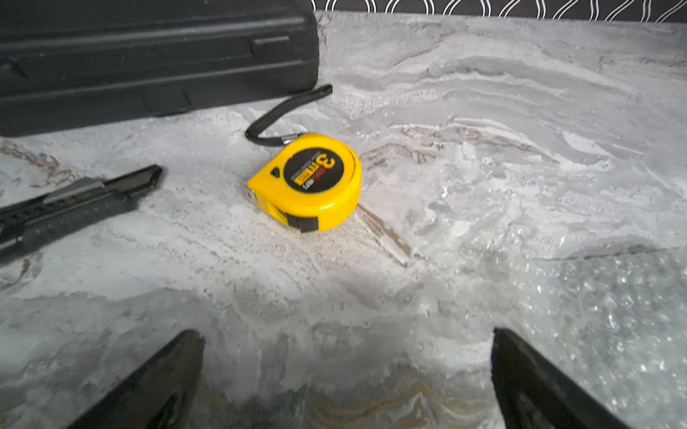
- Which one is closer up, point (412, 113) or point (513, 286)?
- point (513, 286)
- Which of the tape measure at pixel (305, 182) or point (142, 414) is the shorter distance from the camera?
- point (142, 414)
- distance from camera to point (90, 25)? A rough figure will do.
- 186 millimeters
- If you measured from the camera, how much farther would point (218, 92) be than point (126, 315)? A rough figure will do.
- 69 millimeters
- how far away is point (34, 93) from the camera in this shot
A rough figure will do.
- 199 millimeters
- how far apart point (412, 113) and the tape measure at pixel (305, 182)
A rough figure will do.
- 128 millimeters
